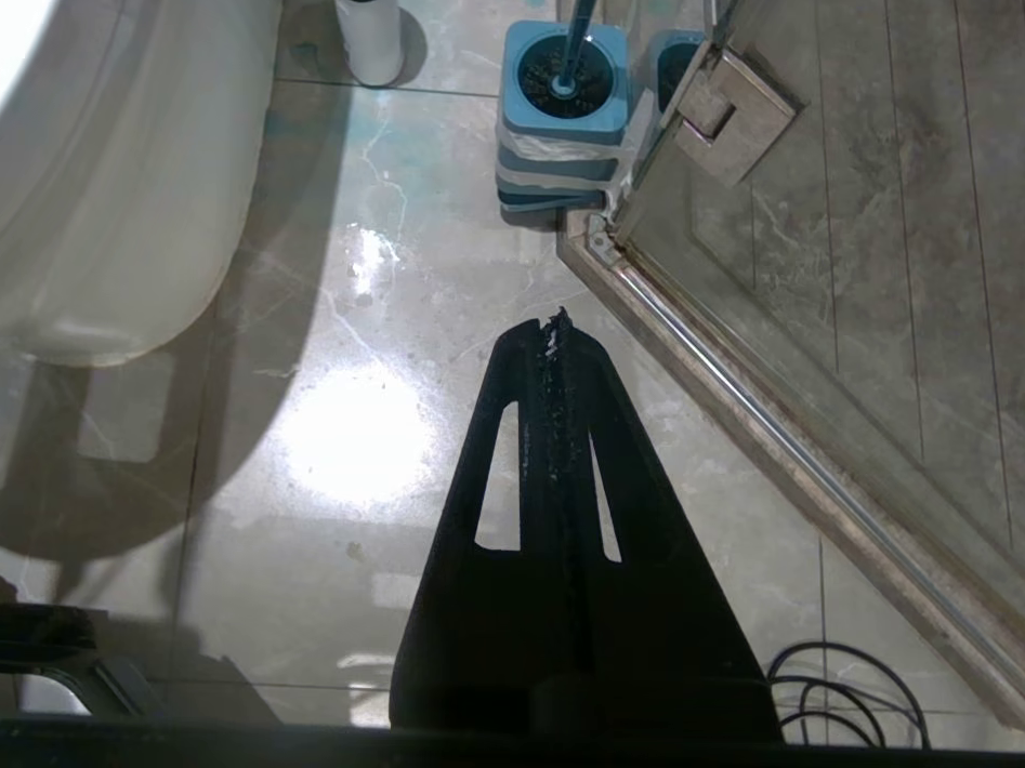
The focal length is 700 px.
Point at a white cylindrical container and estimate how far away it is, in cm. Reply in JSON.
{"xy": [367, 34], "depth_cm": 66.7}
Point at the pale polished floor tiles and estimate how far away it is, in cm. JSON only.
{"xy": [345, 444], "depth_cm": 65.0}
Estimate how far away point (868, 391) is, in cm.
52.4
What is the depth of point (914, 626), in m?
0.617
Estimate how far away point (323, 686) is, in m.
0.605
